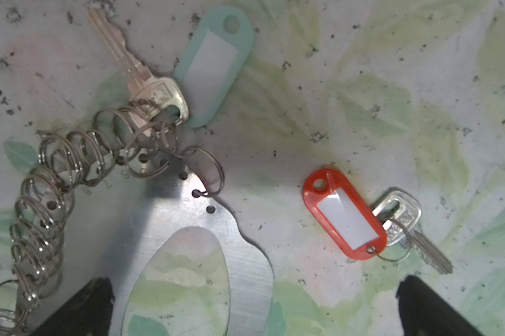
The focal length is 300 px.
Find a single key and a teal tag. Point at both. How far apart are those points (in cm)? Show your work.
Single key: pixel (135, 66), depth ≈ 12.2 cm
Teal tag: pixel (214, 66), depth ≈ 12.2 cm
Difference across the image ≈ 3.1 cm
Depth difference = 12.2 - 12.2 = 0.0 cm
Straight-line distance = sqrt(difference across the image^2 + depth difference^2) = sqrt(3.1^2 + 0.0^2) = 3.1 cm
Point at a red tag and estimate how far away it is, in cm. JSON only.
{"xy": [346, 214], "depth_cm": 13.6}
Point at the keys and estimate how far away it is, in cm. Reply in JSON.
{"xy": [402, 214], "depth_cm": 14.1}
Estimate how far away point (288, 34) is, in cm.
12.0
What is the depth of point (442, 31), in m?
0.121
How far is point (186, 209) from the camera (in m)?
0.137
